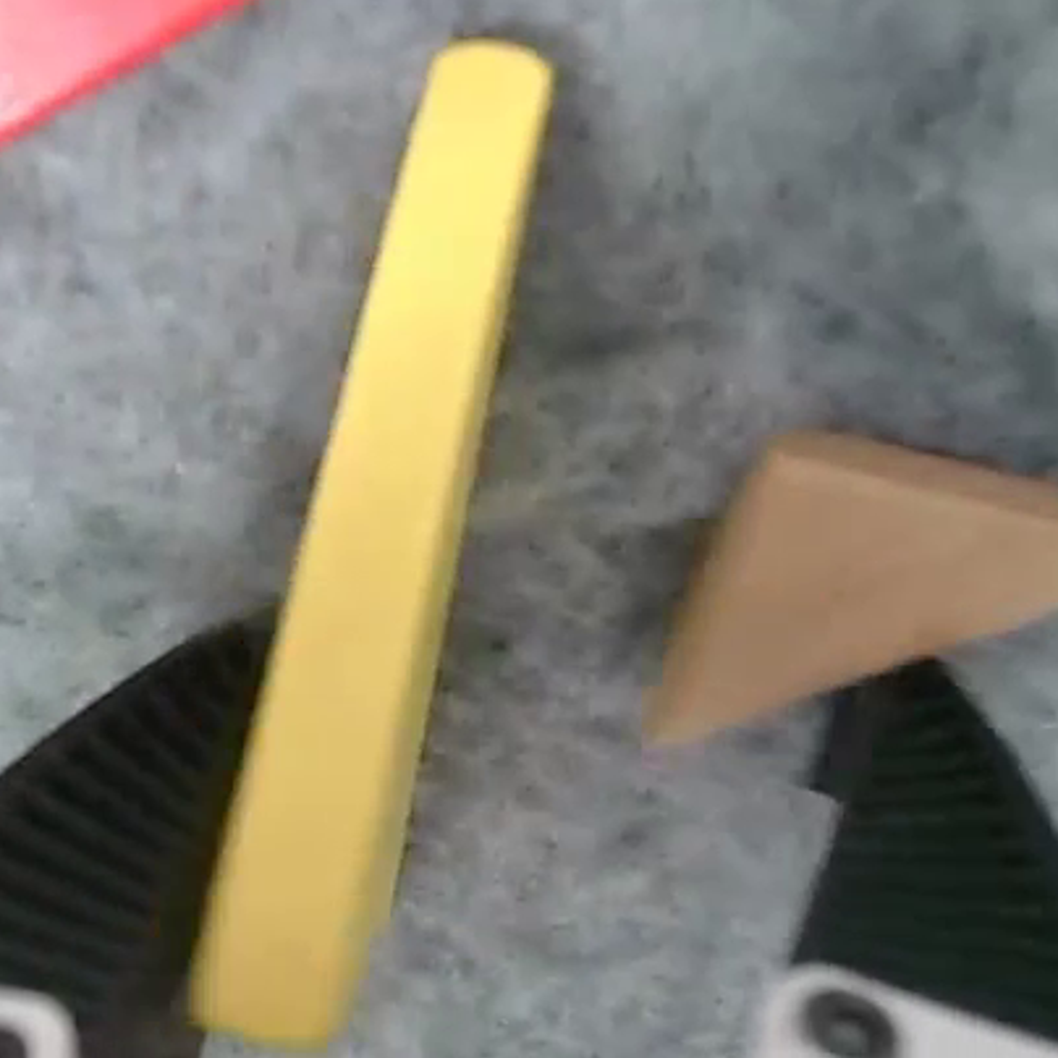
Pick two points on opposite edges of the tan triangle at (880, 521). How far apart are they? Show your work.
True span ≈ 2.0 cm
Edge pixels: (850, 435), (926, 655)
Span in the image = sqrt((926 - 850)^2 + (655 - 435)^2) = 233 px
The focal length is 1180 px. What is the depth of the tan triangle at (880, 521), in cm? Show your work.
Distance from the camera = focal length * true span / span in the image = 1180 * 2.0 / 233 = 10.1 cm
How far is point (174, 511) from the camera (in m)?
0.108
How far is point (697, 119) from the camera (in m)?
0.087
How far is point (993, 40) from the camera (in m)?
0.083
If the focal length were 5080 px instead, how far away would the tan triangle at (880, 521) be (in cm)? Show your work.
Distance from the camera = focal length * true span / span in the image = 5080 * 2.0 / 233 = 43.6 cm
